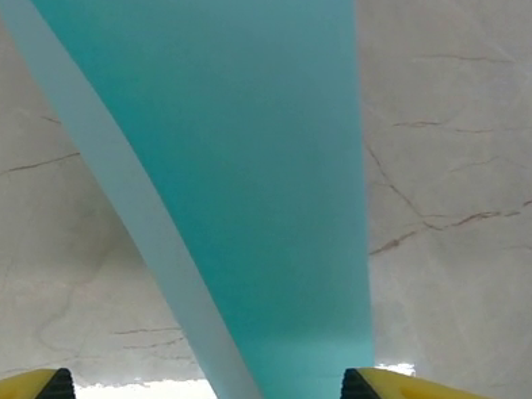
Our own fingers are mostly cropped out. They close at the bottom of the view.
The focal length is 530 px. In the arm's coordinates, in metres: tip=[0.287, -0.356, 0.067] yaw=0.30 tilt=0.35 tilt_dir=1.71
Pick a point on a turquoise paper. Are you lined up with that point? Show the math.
Turquoise paper: pixel (196, 72)
Going straight down, the gripper lands at: (194, 310)
Error right in the picture ≈ 0.001 m
Error up in the picture ≈ 0.061 m
Picture right, in the arm's axes = (cos(yaw), sin(yaw)) = (cos(0.30), sin(0.30)) = (0.955, 0.296)
Picture up, in the arm's axes = (-sin(yaw), cos(yaw)) = (-0.296, 0.955)
Move = error right × picture right + error up × picture up = 0.001 × (0.955, 0.296) + 0.061 × (-0.296, 0.955) = (-0.017, 0.059) m
Target = tip + move = (0.287, -0.356) + (-0.017, 0.059) = (0.270, -0.297) m
Distance to move = √((-0.017)² + 0.059²) = 0.061 m
Lined up (within 0.02 m)? 0.061 ≥ 0.02, so no
